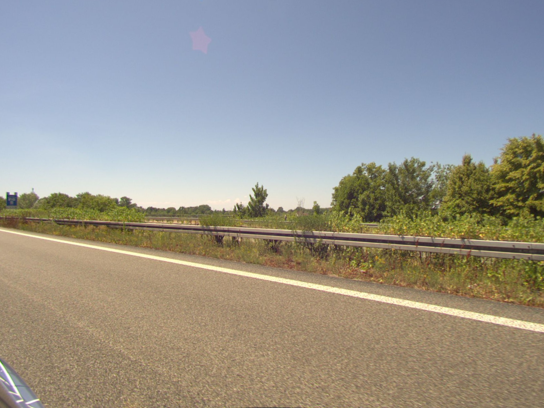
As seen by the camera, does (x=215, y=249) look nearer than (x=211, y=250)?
Yes

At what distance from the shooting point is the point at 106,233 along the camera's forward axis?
1681cm

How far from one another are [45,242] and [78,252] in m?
5.42

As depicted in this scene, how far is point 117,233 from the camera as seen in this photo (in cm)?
1493

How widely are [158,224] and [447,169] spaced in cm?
2902

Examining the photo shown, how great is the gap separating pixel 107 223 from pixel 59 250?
5274 mm

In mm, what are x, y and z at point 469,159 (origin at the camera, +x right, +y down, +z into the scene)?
(16550, -3655, 28307)

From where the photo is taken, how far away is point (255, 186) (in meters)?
45.5

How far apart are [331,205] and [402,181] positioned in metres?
10.6

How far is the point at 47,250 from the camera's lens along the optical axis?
39.7 feet

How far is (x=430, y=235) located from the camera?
7.26 meters

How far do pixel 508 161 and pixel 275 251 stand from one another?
24261mm

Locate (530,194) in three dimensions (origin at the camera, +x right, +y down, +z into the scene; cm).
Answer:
(1874, -66, 2445)

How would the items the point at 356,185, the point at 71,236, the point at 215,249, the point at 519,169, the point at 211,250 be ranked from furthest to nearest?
the point at 356,185 → the point at 519,169 → the point at 71,236 → the point at 211,250 → the point at 215,249

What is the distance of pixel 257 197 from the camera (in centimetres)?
4586

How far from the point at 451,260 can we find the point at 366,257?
1816mm

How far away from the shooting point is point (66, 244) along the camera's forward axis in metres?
14.0

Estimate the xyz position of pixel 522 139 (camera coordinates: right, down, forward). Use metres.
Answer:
(18.92, -4.75, 25.50)

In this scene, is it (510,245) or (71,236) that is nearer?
(510,245)

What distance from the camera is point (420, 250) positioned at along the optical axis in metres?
7.07

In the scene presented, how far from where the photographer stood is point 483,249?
6.34 m

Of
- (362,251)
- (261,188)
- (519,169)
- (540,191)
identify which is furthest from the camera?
(261,188)
